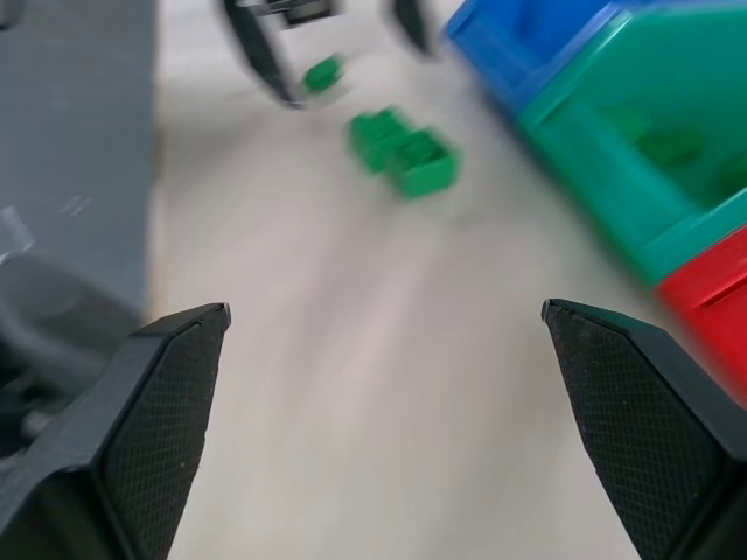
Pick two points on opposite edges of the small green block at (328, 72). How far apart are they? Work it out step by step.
Real size ≈ 2.8 cm
Edge pixels: (306, 85), (341, 65)
Size in the image = √((341 - 306)² + (85 - 65)²) = 40 px
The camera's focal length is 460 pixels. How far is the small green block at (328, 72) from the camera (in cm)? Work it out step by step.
Depth = focal length · real size / size in the image = 460 · 2.8 / 40 = 32.2 cm
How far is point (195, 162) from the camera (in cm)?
27.9
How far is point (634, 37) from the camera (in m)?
0.21
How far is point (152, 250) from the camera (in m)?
0.23
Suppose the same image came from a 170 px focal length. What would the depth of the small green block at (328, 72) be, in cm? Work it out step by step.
Depth = focal length · real size / size in the image = 170 · 2.8 / 40 = 11.9 cm
